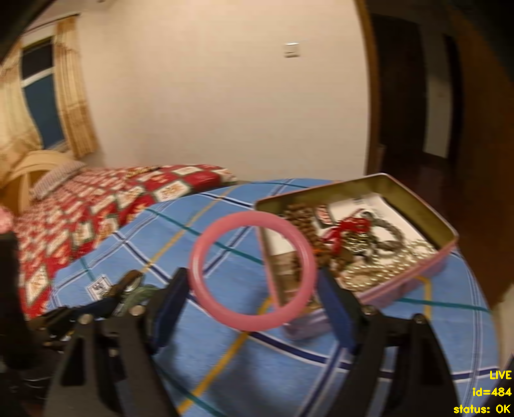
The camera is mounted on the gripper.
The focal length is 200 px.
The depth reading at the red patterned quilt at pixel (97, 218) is 0.350 metres.
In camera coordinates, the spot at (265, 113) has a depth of 1.144 metres.
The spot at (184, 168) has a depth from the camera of 0.570 metres.
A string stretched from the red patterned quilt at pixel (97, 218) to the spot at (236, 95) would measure 1.166 metres.
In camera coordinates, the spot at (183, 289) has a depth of 0.097 metres.
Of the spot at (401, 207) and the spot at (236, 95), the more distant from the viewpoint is the spot at (236, 95).
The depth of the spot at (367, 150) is 0.993 metres.
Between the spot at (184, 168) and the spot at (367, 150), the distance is 1.037 metres.
